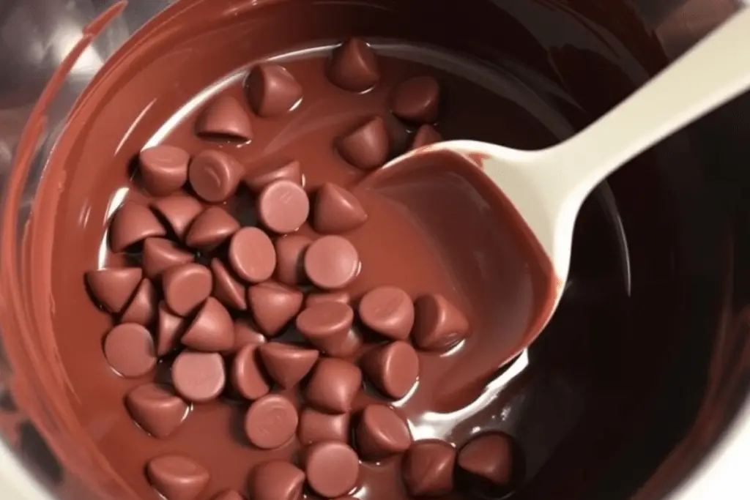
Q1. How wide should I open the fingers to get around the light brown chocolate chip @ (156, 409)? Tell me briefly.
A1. Somewhere near 1.0 cm.

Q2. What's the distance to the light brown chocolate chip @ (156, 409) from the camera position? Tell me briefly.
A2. 20.2 cm, roughly.

